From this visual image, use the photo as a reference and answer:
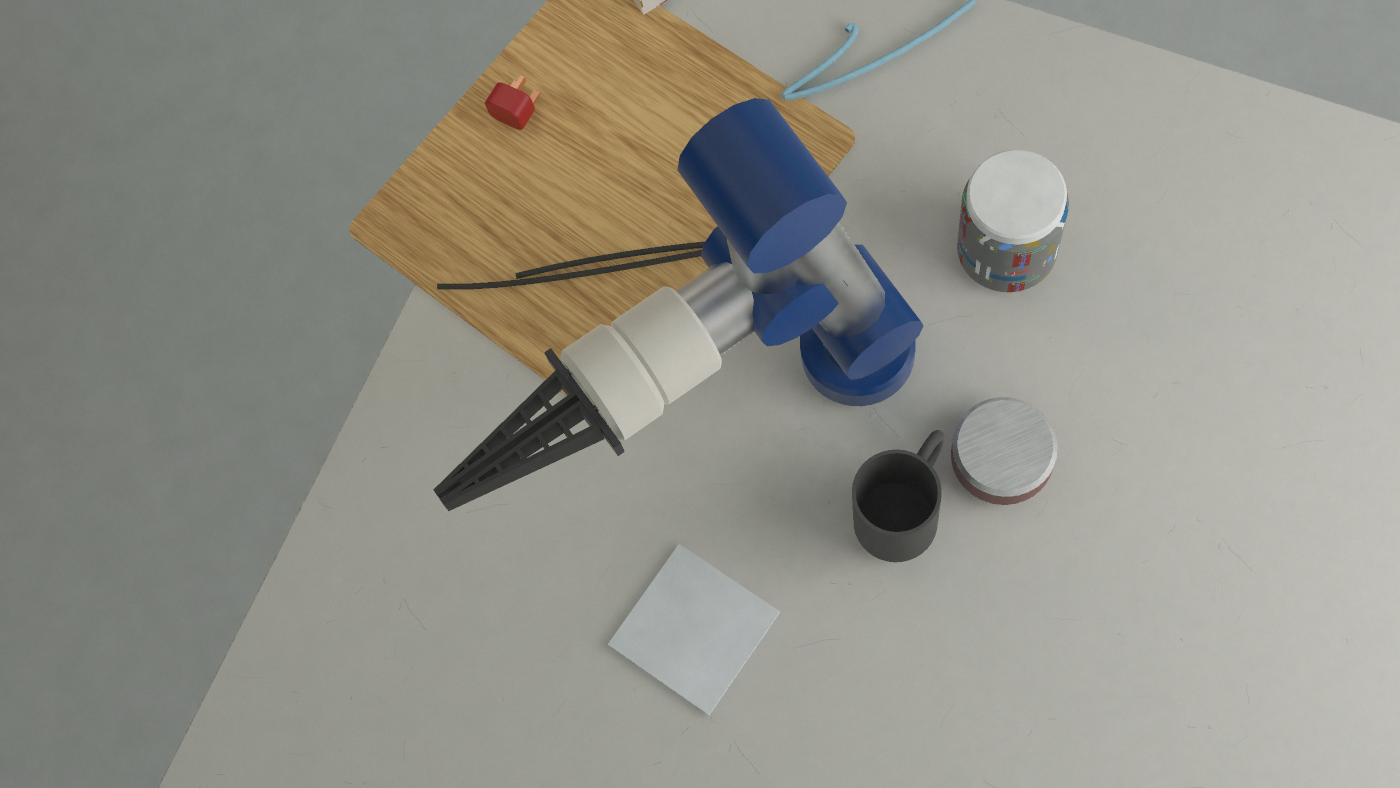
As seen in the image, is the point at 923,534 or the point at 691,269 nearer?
the point at 923,534

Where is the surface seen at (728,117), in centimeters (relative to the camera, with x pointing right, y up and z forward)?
(1.7, 16.9, 103.3)

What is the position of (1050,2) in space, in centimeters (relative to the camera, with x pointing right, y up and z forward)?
(53.8, 60.1, 258.8)

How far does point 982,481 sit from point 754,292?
0.299 m

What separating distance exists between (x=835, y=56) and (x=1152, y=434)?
44.5 centimetres

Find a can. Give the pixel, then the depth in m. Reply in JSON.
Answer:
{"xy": [1004, 450], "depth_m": 1.374}

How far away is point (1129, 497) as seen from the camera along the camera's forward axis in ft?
4.549

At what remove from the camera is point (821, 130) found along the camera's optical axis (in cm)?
151.9

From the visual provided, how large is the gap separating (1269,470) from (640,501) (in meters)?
0.520

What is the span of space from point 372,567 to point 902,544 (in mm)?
450

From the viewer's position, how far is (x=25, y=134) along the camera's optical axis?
269.4 centimetres

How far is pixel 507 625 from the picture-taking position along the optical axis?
140.4 cm

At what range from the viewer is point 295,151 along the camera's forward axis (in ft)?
8.645

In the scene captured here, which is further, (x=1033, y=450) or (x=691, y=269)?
(x=691, y=269)

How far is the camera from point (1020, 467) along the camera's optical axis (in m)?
1.368

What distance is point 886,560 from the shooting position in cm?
138.7

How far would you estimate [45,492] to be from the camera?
2.492 meters

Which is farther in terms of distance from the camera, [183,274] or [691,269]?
[183,274]
